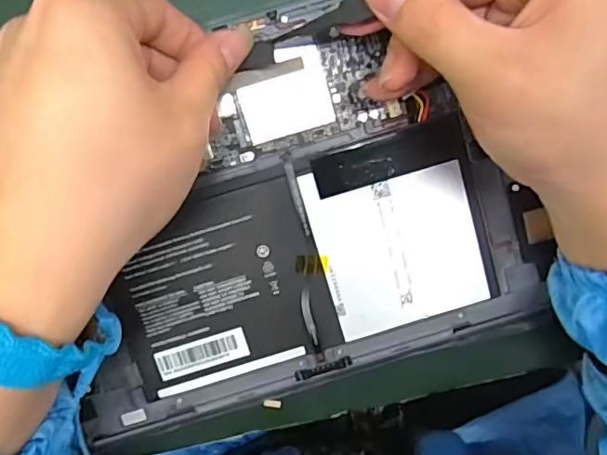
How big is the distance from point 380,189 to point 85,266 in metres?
0.135

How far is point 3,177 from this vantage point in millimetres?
151

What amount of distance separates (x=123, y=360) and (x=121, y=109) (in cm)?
13.8

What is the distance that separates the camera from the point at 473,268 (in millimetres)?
253

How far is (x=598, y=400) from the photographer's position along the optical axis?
266mm

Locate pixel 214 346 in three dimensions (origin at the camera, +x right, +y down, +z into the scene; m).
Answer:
(-0.042, 0.057, 0.250)

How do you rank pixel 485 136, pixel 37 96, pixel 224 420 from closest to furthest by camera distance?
pixel 37 96
pixel 485 136
pixel 224 420

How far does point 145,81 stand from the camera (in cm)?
16.9

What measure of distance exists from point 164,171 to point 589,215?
0.155 meters

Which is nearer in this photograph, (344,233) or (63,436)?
(63,436)

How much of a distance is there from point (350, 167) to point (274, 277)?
6.2cm

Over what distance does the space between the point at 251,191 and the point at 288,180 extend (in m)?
0.018

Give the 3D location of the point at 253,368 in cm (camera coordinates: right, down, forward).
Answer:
(-2.4, 6.7, 25.2)

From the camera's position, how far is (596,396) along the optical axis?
0.268 metres

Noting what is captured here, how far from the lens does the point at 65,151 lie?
15.1 cm

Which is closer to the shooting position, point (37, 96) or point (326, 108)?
point (37, 96)

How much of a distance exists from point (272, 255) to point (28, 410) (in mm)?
115

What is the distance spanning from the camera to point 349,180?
0.242m

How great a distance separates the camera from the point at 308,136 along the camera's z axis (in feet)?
0.778

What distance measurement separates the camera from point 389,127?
0.787 feet

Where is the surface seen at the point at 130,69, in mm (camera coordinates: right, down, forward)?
(-54, -49, 164)

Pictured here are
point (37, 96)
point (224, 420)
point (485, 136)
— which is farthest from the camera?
point (224, 420)
